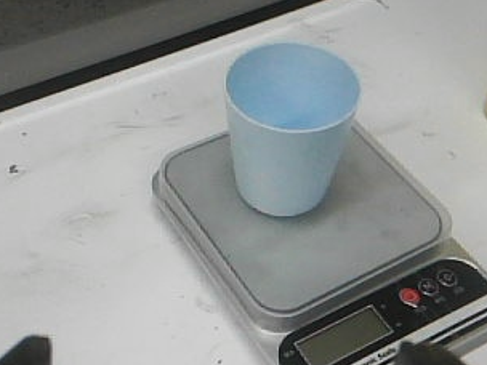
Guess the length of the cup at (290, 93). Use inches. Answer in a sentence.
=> In real life, the cup at (290, 93) is about 3.9 inches long.
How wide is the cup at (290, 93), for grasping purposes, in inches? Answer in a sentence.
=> The cup at (290, 93) is roughly 2.5 inches across.
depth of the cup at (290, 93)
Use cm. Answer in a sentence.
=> In this image, the depth of the cup at (290, 93) is roughly 46.1 centimeters.
